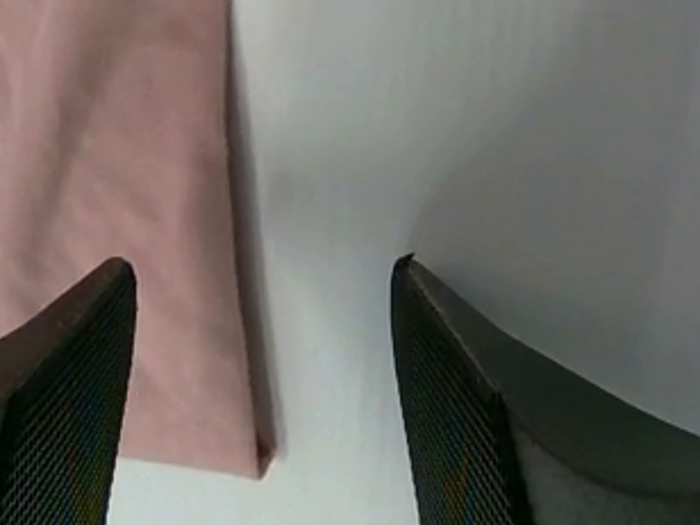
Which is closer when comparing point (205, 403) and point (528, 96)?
point (528, 96)

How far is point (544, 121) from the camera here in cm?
14.2

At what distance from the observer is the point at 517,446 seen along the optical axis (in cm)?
8.0

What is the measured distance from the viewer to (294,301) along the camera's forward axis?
0.182 m

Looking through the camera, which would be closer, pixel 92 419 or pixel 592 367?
pixel 92 419

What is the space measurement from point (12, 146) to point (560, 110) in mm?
114

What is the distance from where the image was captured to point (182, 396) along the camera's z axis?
0.194m

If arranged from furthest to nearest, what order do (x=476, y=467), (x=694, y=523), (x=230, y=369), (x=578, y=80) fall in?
1. (x=230, y=369)
2. (x=578, y=80)
3. (x=476, y=467)
4. (x=694, y=523)

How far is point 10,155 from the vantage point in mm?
185

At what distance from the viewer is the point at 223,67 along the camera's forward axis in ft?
0.538

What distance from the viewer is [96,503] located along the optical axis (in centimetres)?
11.9

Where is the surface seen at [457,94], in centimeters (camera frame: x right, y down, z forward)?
(1.8, -2.9, 14.9)

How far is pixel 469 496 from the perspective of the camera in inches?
3.82

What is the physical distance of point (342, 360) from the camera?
0.587 ft

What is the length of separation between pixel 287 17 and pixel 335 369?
7.0 cm

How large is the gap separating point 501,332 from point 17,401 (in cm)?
5.8

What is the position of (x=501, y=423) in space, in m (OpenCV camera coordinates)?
(0.014, 0.015, 0.086)

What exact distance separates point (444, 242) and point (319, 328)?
3.6 cm

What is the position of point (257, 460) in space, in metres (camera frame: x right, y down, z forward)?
(-0.020, 0.041, 0.192)

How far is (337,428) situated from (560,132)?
0.078 metres

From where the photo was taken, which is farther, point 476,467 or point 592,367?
point 592,367

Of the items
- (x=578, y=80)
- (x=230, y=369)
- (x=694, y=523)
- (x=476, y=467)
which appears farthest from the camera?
(x=230, y=369)

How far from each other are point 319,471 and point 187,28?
95 millimetres
